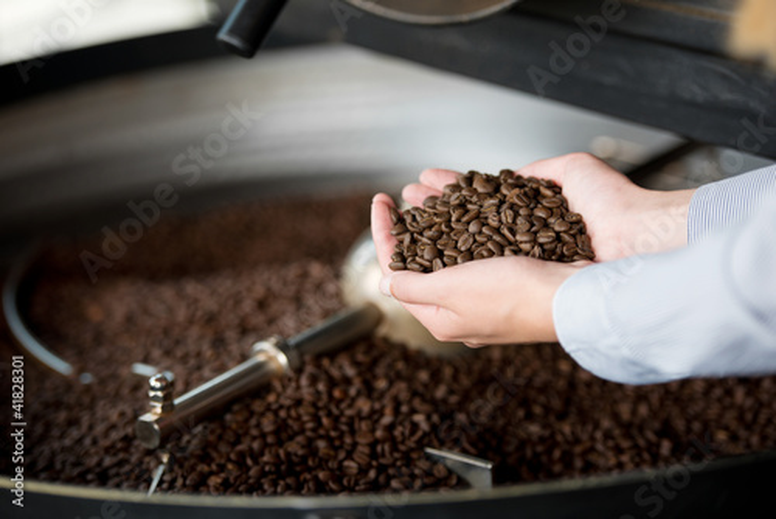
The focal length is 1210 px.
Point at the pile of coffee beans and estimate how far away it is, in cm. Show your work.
Location: (489, 224)
Endpoints: (391, 232), (581, 216)
Apparent size = sqrt((581 - 391)^2 + (232 - 216)^2) = 191 px
Physical size ≈ 12.0 cm
Distance from the camera = focal length * physical size / apparent size = 1210 * 12.0 / 191 = 76.0 cm
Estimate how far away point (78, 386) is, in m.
0.964
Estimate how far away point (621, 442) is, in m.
0.847
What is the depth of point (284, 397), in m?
0.837
